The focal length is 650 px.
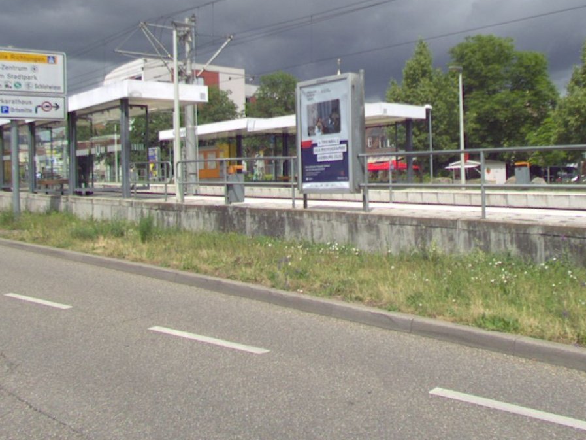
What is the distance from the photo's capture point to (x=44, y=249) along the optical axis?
13.2 m

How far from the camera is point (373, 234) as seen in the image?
9.76 m

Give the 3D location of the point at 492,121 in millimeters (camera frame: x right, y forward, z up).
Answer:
(16866, 54119, 8081)

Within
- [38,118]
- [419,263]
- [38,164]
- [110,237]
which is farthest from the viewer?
[38,164]

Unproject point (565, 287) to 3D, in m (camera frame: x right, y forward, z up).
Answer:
(2.76, 6.62, -0.66)

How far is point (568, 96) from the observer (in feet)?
89.4

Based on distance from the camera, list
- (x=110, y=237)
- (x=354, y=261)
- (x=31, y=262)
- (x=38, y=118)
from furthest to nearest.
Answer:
(x=38, y=118)
(x=110, y=237)
(x=31, y=262)
(x=354, y=261)

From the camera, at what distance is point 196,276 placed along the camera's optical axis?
29.7 feet

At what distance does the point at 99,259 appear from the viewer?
1153 cm

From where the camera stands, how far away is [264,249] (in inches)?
450

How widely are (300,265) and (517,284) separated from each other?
3210mm

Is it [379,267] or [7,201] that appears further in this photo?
[7,201]

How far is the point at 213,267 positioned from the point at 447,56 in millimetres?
55694

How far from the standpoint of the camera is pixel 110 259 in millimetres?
11412

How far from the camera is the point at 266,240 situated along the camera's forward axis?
38.6 feet

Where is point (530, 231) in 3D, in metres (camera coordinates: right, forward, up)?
(2.83, 7.74, -0.13)

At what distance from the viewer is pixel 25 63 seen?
1814cm

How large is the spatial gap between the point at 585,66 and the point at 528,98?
3060cm

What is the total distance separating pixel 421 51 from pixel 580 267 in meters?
27.7

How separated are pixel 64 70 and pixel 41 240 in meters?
6.93

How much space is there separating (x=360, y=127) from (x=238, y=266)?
285cm

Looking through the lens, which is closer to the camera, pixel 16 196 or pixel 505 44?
pixel 16 196

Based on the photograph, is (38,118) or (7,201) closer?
(38,118)
